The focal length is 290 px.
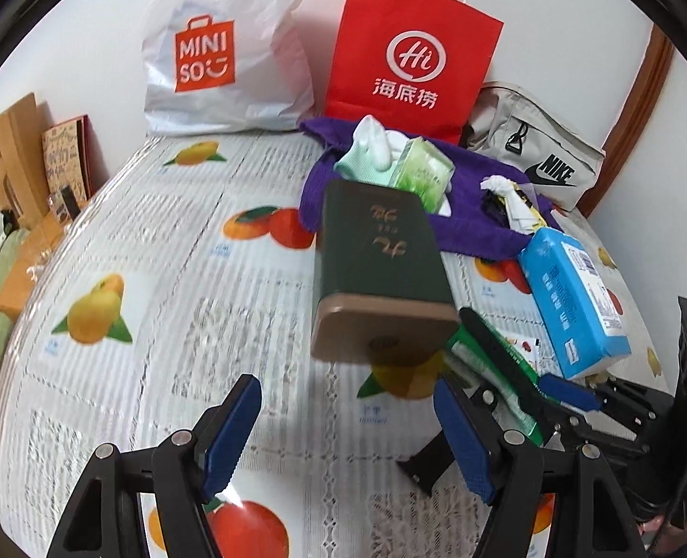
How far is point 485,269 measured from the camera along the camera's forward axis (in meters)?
0.277

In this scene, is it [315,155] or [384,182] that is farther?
[315,155]

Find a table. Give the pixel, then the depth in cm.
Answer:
(172,258), 21.0 cm

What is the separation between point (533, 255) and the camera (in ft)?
0.889

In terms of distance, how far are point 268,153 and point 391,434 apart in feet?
1.105

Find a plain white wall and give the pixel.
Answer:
(564, 18)

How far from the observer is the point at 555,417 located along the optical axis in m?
0.141

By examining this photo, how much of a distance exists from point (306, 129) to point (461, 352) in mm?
340

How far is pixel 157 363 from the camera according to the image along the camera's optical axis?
0.509ft

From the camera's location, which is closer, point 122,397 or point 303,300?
point 122,397

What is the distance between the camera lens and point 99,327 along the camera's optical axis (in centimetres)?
15.7

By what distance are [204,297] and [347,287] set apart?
11.4 centimetres

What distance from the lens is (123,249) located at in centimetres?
20.4

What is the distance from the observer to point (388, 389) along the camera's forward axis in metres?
0.179

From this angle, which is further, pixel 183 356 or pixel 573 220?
pixel 573 220

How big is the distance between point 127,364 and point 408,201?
0.232 meters

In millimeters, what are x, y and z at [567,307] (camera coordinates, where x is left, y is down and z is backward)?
(-216, 22, -218)

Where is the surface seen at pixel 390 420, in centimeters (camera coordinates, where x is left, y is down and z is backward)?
(-3.0, 8.8, -16.5)

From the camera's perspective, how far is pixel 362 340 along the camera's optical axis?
162 mm
